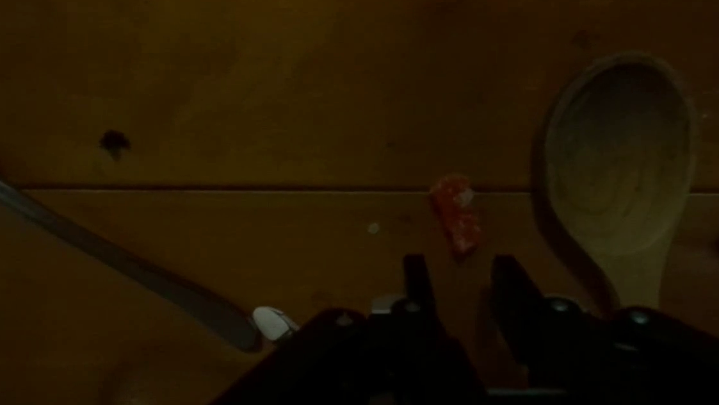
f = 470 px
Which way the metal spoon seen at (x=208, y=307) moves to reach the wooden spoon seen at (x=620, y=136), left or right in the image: right.
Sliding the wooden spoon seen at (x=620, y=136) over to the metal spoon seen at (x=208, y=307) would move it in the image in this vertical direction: down.
